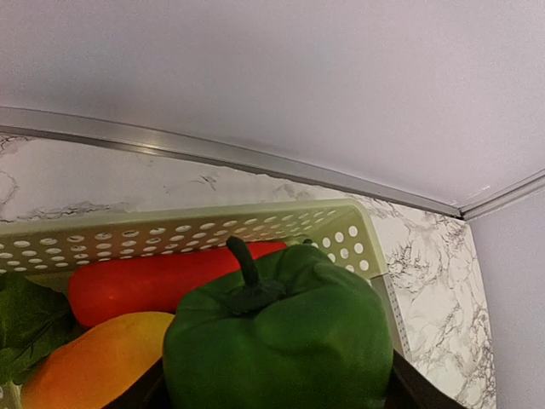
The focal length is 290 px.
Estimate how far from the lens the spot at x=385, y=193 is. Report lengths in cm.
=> 41.9 cm
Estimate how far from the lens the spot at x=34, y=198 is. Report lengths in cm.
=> 16.4 cm
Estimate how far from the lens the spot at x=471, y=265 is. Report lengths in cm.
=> 52.1 cm
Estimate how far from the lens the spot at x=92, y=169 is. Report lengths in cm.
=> 19.9 cm
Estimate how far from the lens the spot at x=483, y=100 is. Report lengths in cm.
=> 25.8 cm
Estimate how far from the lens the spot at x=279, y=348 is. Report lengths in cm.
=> 6.2 cm
